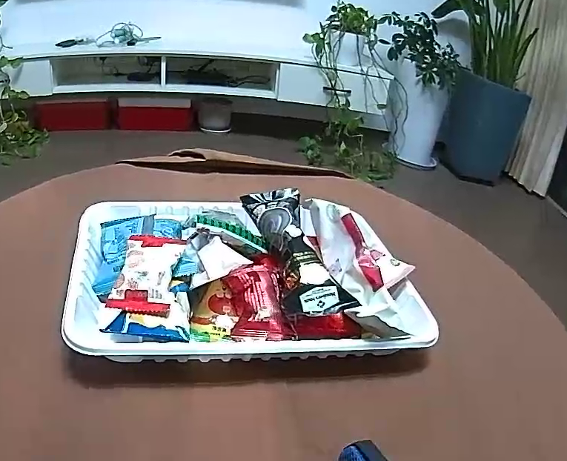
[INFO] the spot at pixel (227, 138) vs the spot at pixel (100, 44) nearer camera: spot at pixel (100, 44)
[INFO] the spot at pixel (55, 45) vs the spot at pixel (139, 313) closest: spot at pixel (139, 313)
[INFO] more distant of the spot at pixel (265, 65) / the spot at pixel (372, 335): spot at pixel (265, 65)
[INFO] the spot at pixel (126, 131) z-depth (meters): 1.9
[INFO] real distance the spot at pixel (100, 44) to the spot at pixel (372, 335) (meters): 1.8
